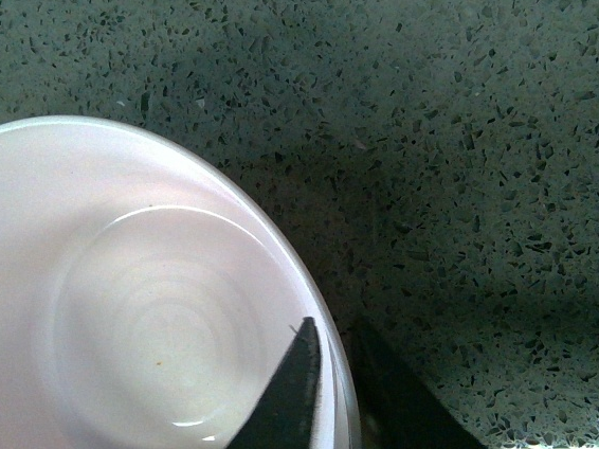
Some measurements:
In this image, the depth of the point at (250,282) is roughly 12.0 cm.
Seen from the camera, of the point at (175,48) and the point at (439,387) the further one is the point at (175,48).
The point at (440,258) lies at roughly 10.8 cm from the camera.
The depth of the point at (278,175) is 12.0 cm.
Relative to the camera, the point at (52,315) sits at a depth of 13.4 cm.
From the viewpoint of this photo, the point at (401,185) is 11.2 cm away.
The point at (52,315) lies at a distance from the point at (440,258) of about 12.0 cm.
